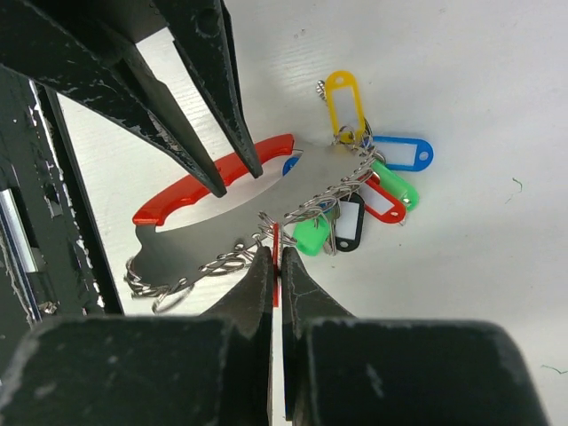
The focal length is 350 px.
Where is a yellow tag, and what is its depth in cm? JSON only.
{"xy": [342, 89], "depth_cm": 23.7}
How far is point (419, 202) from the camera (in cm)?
24.1
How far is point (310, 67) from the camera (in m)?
0.238
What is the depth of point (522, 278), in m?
0.239
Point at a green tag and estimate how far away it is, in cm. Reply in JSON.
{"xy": [311, 237], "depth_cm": 22.9}
